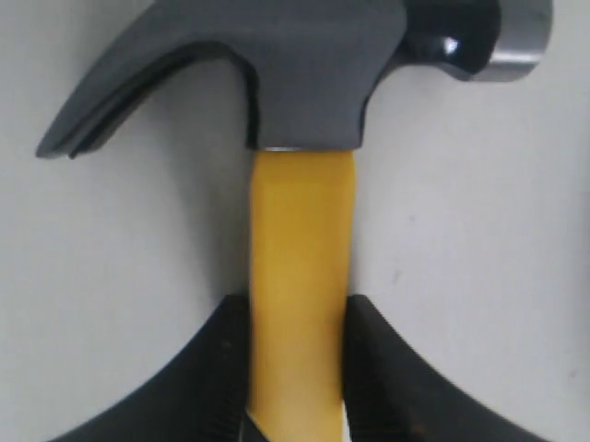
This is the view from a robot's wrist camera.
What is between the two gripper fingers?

The hammer's handle

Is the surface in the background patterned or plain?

It looks plain and pale, with a few faint small marks.

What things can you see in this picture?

A hammer and two dark gripper fingers

What's the range from the camera to the hammer located at column 300, row 221? Use mm. A rough figure will do.

97 mm

